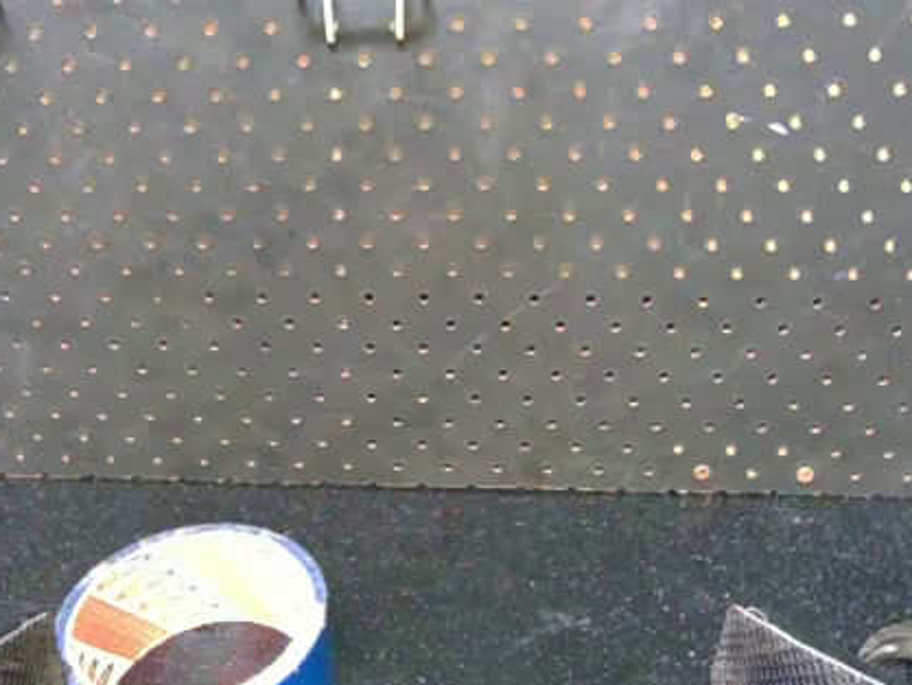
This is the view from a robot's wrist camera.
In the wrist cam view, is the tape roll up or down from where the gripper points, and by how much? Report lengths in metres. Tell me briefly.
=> Looks like 0.153 meters down.
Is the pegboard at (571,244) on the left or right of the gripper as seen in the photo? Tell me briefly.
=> It's right for the pegboard.
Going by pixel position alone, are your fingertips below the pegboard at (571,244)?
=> Yes.
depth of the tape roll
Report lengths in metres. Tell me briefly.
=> Its depth is about 0.298 meters.
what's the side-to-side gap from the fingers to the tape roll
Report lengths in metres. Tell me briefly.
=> From here, 0.085 meters left.
